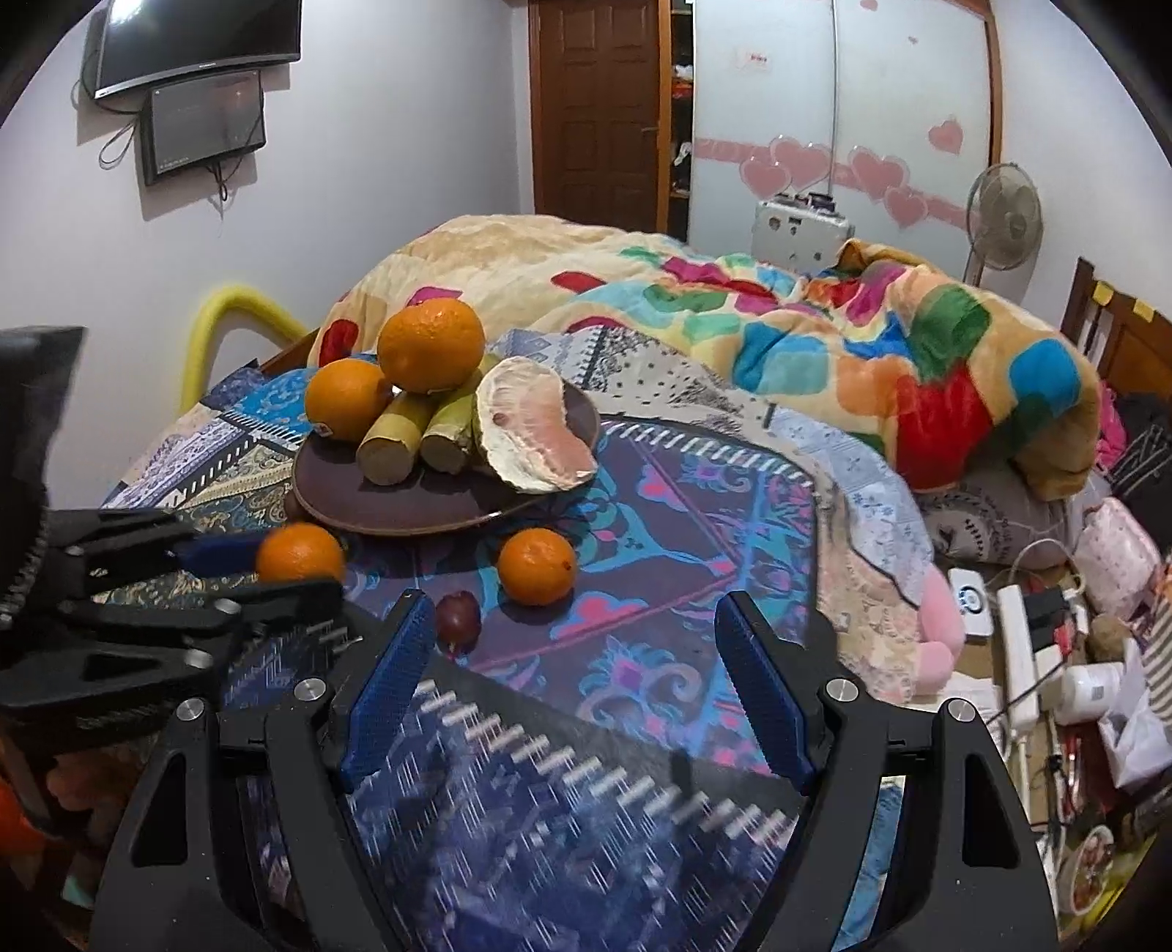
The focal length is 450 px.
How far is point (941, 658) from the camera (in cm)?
28.1
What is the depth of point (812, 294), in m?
0.825
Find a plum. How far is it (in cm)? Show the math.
Location: (458, 619)
Edge pixels: (453, 592), (464, 655)
Size in the image = sqrt((464 - 453)^2 + (655 - 592)^2) = 64 px
Actual size: about 2.6 cm
Distance = focal length * actual size / size in the image = 450 * 2.6 / 64 = 18.3 cm
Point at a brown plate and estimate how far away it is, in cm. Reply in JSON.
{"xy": [411, 506], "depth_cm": 23.3}
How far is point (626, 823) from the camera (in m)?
0.119
